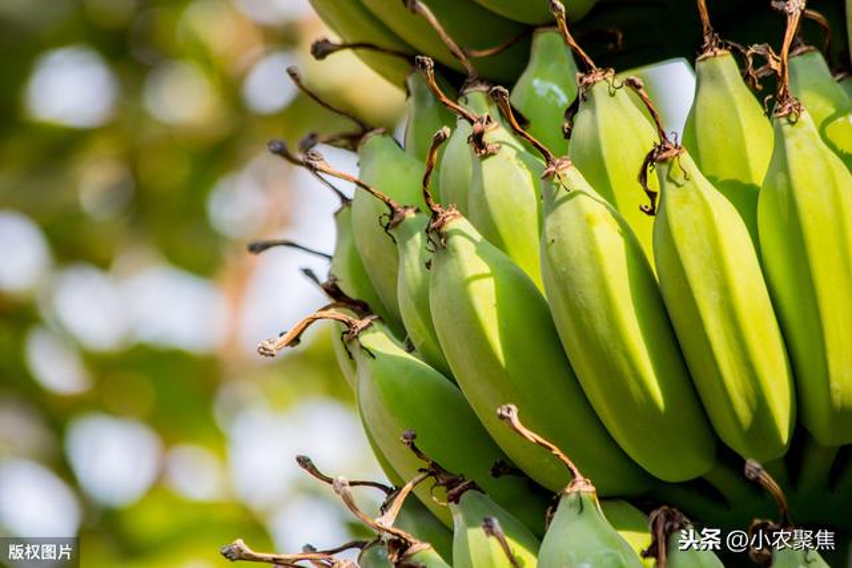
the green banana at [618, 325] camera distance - 64.8 cm
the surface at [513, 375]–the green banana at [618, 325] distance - 4.2 cm
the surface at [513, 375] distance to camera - 66.2 cm
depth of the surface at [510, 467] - 70.0 cm
